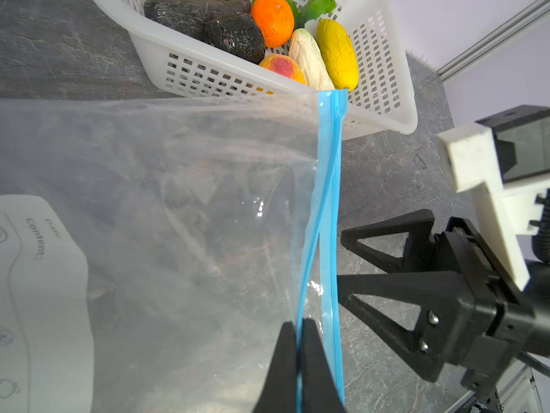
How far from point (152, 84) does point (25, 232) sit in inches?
6.47

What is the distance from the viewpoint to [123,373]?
0.19 m

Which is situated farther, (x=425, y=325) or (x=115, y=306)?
(x=115, y=306)

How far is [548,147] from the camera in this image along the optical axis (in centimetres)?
10.3

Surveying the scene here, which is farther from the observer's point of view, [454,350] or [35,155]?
[35,155]

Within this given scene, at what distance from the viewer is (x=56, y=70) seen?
21.9cm

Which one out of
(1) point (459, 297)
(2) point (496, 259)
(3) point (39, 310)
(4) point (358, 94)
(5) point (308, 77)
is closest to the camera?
(1) point (459, 297)

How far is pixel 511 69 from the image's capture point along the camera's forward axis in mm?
552

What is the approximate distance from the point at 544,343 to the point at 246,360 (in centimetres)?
22.6

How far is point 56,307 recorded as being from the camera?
0.593ft

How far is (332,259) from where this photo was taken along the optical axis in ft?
0.36

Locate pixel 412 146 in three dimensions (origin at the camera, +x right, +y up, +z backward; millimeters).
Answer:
(302, 122, -483)

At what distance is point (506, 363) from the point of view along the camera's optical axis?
0.383 ft

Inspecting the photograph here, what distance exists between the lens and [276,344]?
81 millimetres

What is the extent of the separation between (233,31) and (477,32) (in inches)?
28.51

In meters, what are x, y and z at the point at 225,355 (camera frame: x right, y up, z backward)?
(-0.046, -0.132, -0.227)

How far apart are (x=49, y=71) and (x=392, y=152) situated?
48.5 cm

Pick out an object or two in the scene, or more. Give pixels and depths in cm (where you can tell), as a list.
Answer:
- food (273, 21): 30.8 cm
- blue zipper (329, 171)
- clear zip-top bag (173, 214)
